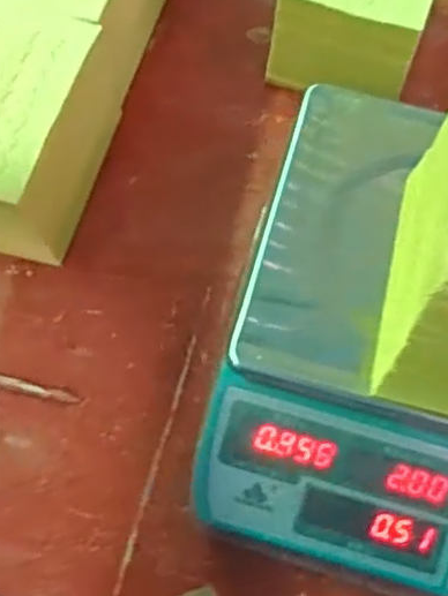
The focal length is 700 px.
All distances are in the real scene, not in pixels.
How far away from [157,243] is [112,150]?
99 millimetres

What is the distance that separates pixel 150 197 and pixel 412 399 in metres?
0.287

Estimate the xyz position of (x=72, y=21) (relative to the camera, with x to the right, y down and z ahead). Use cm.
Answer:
(-11.0, -20.1, 51.7)

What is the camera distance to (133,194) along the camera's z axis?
593 mm

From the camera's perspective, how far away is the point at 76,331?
538 millimetres

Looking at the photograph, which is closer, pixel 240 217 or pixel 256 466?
pixel 256 466

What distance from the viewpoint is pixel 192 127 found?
0.615 meters

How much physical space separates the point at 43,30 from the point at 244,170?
0.631 feet

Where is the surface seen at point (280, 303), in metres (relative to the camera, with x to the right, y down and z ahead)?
(0.045, 0.005, 0.562)

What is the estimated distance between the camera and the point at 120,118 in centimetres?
61.6

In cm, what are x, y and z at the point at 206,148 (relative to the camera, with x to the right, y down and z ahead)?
(-1.5, -12.9, 61.0)

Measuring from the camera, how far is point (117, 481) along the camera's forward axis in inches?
19.38

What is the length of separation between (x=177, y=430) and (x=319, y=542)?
0.131 meters

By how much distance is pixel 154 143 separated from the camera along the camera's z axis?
0.609 m

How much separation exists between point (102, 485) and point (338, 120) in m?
0.315

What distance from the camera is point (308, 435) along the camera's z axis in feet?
1.455

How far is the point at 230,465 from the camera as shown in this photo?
1.474ft

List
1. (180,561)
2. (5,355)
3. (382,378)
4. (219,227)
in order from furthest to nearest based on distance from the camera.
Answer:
1. (219,227)
2. (5,355)
3. (180,561)
4. (382,378)

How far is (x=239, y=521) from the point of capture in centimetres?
44.9

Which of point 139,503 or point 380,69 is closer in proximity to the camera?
point 139,503

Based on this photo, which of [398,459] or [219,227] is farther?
[219,227]

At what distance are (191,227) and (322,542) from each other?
269mm

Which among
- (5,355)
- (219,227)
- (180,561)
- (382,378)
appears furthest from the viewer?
(219,227)
